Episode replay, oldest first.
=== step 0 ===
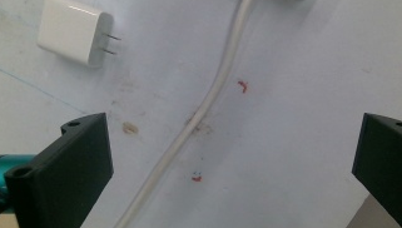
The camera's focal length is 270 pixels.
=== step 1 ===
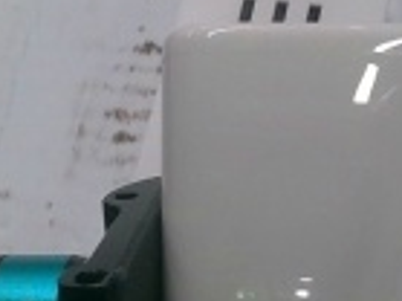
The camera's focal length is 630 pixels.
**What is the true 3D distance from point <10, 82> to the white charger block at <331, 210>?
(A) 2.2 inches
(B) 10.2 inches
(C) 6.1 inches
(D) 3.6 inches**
(B) 10.2 inches

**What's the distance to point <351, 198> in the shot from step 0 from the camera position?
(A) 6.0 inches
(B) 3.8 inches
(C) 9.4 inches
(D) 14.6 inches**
(C) 9.4 inches

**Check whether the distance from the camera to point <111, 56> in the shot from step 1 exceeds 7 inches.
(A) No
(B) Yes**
(B) Yes

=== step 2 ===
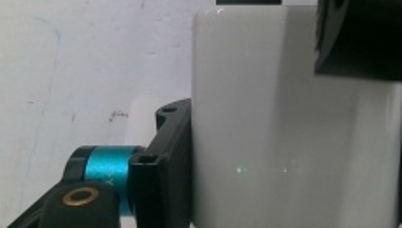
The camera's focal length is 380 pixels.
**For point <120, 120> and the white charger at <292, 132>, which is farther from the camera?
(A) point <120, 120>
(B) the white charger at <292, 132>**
(A) point <120, 120>

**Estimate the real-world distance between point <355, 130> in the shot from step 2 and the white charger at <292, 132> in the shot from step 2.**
0.6 inches

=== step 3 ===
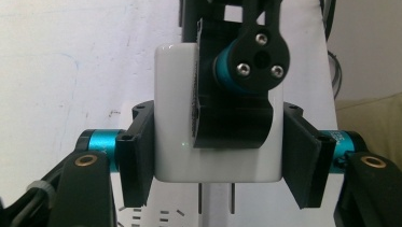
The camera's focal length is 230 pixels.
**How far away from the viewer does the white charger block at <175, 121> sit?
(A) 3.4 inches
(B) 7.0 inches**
(A) 3.4 inches

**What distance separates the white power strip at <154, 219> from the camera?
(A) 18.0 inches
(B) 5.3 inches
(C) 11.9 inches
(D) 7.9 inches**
(D) 7.9 inches

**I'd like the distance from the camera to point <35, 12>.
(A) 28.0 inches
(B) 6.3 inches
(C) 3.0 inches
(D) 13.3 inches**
(D) 13.3 inches

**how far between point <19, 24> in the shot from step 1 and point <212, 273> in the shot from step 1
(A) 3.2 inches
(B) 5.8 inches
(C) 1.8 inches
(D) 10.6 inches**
(D) 10.6 inches

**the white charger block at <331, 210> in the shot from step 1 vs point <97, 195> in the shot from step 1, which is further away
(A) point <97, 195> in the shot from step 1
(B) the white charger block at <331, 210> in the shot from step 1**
(A) point <97, 195> in the shot from step 1

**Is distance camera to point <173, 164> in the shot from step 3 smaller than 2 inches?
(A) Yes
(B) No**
(B) No

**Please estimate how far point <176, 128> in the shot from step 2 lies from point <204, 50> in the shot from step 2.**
0.8 inches

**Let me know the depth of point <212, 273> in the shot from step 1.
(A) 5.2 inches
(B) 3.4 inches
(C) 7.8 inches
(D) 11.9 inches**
(B) 3.4 inches

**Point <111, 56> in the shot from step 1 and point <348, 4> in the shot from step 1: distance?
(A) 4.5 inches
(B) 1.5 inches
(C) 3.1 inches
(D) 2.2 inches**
(A) 4.5 inches

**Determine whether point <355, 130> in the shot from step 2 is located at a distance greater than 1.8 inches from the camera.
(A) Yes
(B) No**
(A) Yes

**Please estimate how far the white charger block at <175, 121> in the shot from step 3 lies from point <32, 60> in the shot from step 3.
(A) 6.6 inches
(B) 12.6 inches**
(B) 12.6 inches

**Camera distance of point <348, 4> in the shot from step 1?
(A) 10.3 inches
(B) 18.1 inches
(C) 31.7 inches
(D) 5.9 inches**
(A) 10.3 inches

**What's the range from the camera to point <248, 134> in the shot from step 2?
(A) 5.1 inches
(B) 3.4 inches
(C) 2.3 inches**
(B) 3.4 inches

